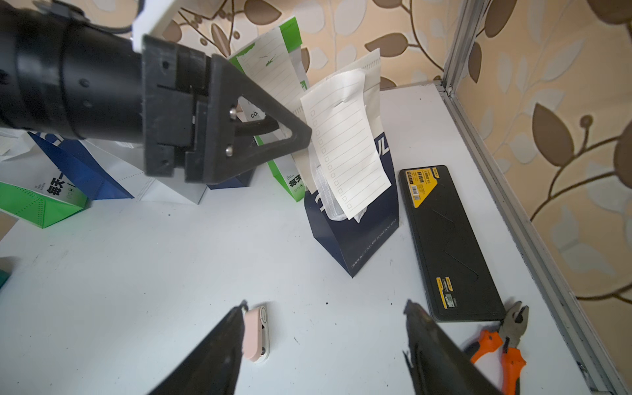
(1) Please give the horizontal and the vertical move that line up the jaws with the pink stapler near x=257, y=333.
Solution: 93 millimetres to the left, 220 millimetres down.
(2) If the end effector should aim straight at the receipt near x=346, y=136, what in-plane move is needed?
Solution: 25 millimetres to the right, 33 millimetres up.
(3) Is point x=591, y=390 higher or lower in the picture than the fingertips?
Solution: Lower.
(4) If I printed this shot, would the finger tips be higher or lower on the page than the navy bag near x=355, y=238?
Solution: Lower.
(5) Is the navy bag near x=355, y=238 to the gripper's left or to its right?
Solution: Right.
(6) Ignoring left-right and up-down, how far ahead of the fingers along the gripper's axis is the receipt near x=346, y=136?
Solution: 174 millimetres.
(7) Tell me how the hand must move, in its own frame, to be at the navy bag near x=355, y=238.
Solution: 47 millimetres to the right, 106 millimetres down, 193 millimetres forward.
